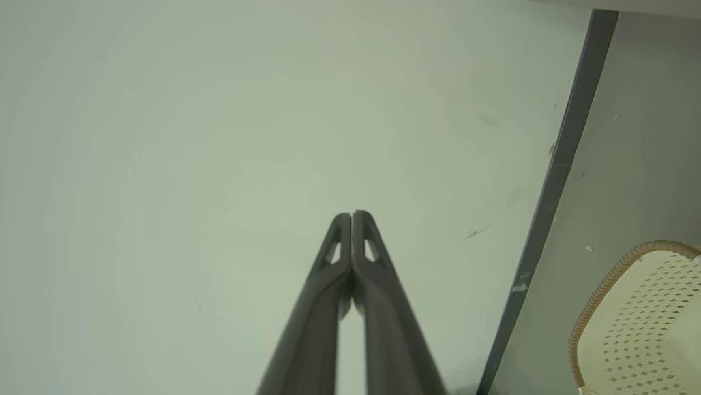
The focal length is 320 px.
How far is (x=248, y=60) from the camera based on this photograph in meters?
0.470

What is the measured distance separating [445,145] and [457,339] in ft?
2.164

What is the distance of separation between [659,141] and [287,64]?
553 mm

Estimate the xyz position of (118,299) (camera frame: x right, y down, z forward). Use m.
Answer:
(-0.503, 0.221, 0.666)

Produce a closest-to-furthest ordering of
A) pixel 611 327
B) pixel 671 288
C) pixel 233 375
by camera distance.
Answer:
pixel 671 288 < pixel 611 327 < pixel 233 375

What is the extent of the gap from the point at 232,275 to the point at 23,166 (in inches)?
15.94

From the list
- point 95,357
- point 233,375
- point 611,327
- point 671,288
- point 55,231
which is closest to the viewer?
point 671,288

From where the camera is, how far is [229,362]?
2.808 ft

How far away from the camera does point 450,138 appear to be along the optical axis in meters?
0.593

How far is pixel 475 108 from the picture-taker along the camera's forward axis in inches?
22.33

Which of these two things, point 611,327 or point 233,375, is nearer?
point 611,327

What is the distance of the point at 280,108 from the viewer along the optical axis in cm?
51.6

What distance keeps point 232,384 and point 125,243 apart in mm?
571

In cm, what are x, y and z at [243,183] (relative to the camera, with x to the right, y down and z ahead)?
(-19.1, -2.6, 57.6)

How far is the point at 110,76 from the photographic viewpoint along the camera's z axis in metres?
0.442

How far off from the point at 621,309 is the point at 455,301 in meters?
0.452

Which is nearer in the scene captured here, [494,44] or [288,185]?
[494,44]

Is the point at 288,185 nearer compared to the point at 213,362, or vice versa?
the point at 288,185

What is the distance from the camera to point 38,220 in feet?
1.757

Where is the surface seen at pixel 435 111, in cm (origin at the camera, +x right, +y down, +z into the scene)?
(14.4, -14.4, 56.1)

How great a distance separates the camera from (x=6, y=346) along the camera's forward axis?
681 millimetres

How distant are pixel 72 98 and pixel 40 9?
11.6 cm

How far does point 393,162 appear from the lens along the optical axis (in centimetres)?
60.3
